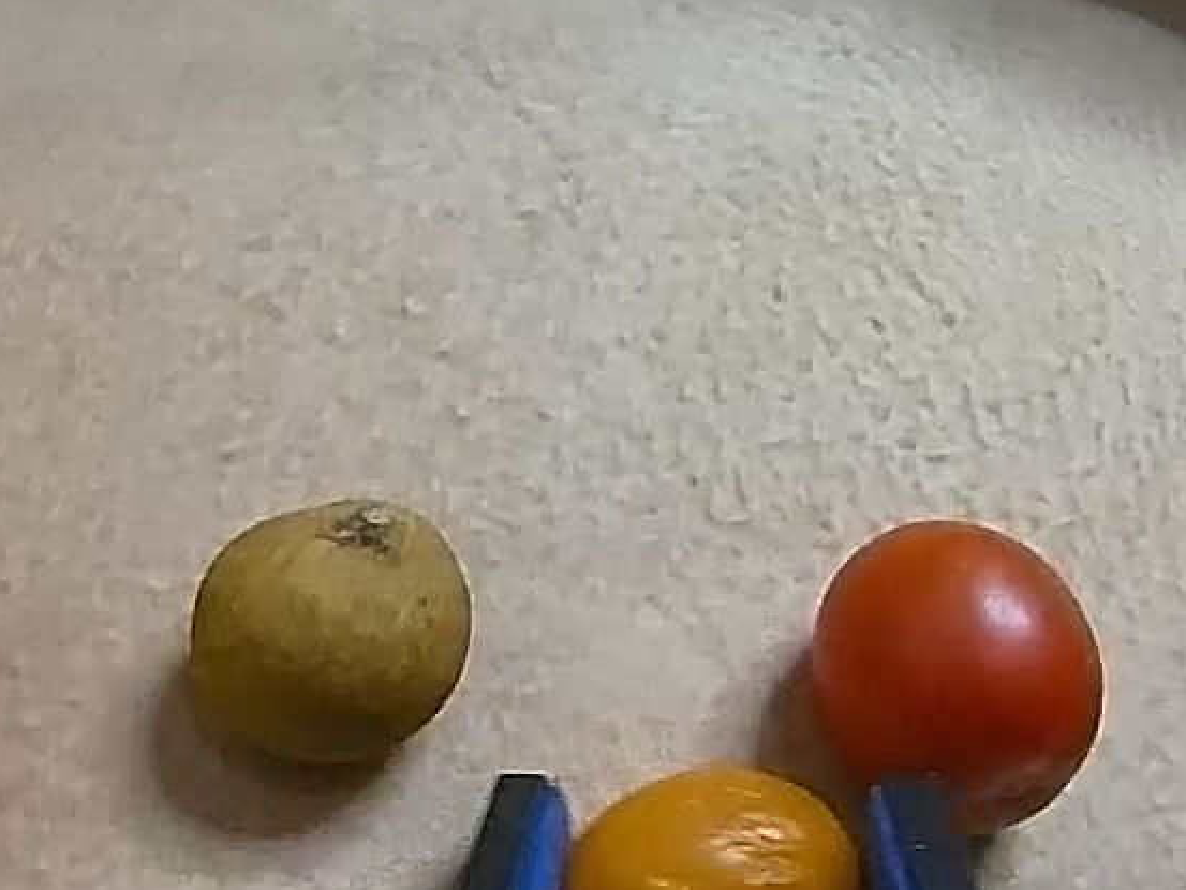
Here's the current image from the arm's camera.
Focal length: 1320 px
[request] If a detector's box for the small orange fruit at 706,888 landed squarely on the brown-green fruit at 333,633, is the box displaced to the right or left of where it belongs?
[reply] Left.
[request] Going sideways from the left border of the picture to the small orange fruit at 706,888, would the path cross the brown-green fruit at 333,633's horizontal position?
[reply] Yes.
